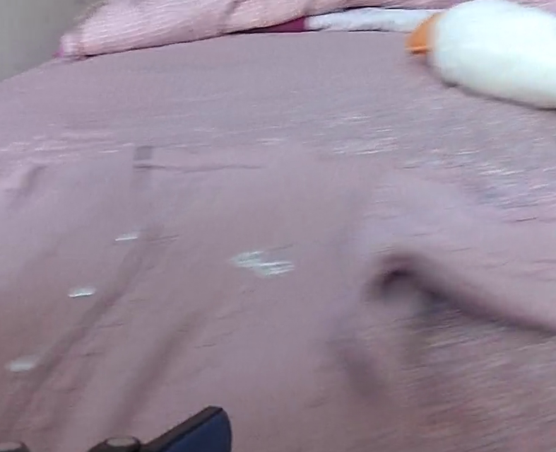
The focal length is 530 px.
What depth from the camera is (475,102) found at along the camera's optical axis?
537 mm

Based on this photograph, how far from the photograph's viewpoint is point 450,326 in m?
0.238

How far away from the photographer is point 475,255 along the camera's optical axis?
0.928 feet

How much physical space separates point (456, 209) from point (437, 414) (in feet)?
0.565

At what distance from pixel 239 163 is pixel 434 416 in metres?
0.300

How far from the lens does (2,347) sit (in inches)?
10.87

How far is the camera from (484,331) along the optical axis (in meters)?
0.232

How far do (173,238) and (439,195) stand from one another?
0.603ft

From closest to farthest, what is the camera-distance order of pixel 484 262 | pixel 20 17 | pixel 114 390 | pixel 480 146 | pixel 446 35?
pixel 114 390 < pixel 484 262 < pixel 480 146 < pixel 446 35 < pixel 20 17

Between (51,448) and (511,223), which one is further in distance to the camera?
(511,223)

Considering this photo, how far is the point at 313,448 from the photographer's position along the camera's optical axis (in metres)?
0.190

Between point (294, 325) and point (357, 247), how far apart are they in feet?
0.245

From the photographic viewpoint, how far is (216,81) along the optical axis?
72.9 centimetres

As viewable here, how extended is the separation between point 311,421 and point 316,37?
901mm

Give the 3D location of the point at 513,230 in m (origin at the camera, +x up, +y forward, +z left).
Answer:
(-0.001, 0.302, -0.145)

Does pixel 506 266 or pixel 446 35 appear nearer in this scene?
pixel 506 266

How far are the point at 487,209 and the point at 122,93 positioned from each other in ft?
1.980

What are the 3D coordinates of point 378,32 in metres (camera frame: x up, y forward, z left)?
(0.386, 0.977, -0.181)

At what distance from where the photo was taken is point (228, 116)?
576mm

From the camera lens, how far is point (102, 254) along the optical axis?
0.350 m

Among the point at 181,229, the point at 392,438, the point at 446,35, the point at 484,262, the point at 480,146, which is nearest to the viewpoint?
the point at 392,438

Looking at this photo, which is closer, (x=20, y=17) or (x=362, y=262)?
(x=362, y=262)

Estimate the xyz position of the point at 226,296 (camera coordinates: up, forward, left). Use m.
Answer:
(-0.038, 0.288, 0.029)
